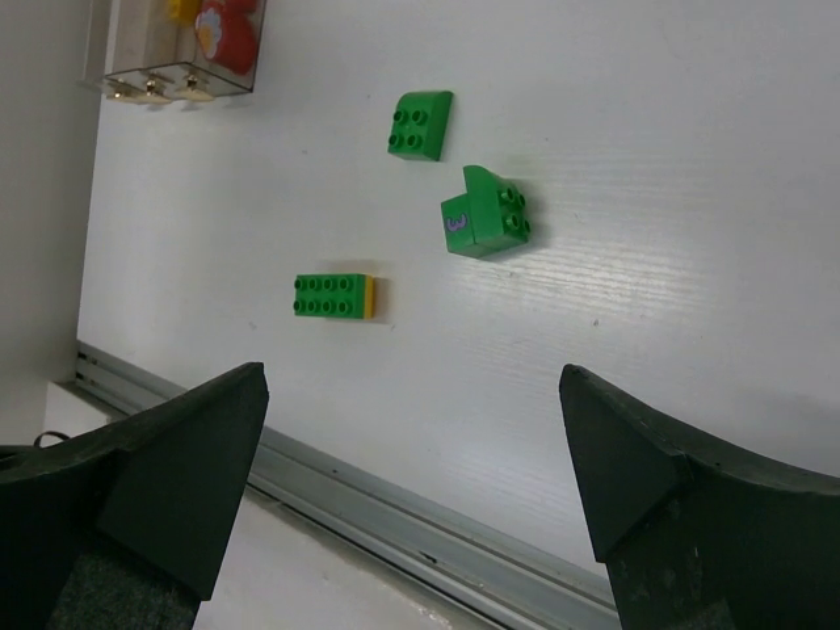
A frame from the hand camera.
Grasp planning: width of the green lego at <421, 117>? Answer in cm.
3.7cm

